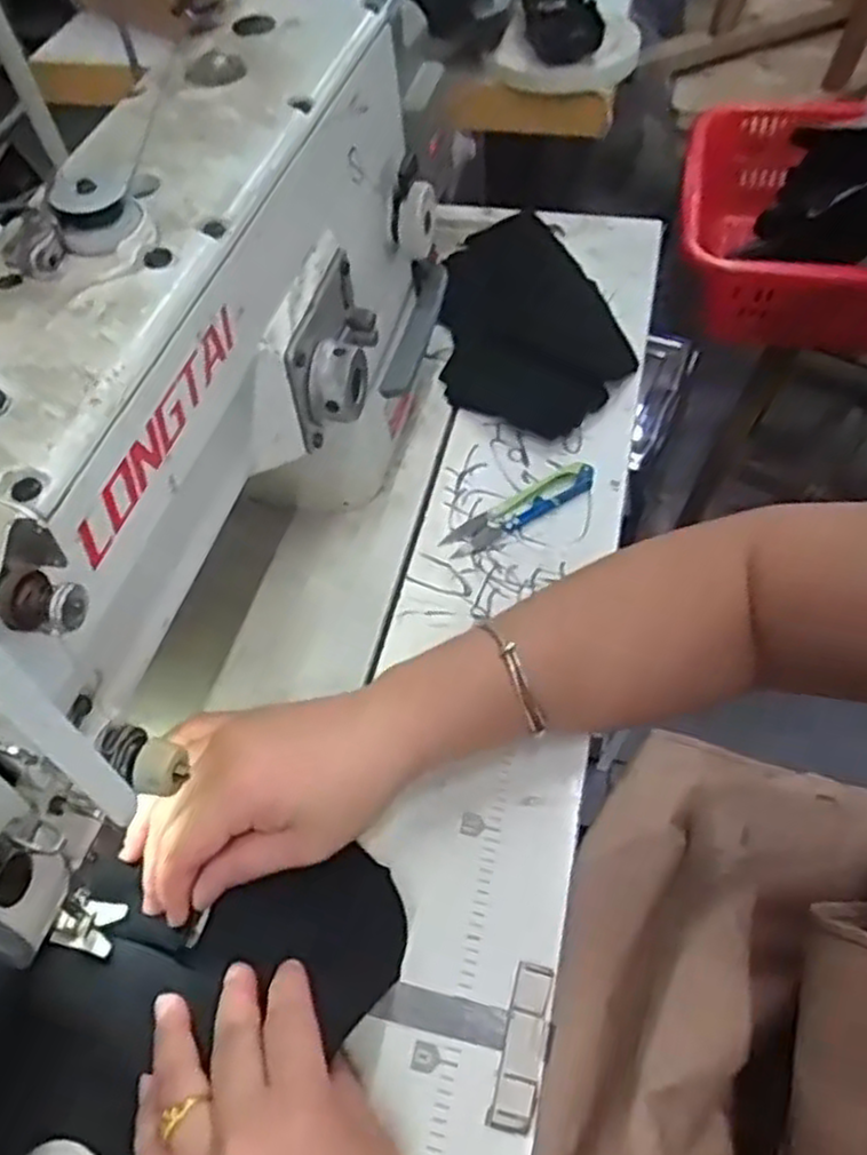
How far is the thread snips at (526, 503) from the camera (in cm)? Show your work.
Opposite edges: (446, 545), (590, 465)
Real size ≈ 10.1 cm
Size in pixels = √((590 - 446)² + (545 - 465)²) = 165 px
Focal length ≈ 860 px
Distance = focal length · real size / size in pixels = 860 · 10.1 / 165 = 52.6 cm
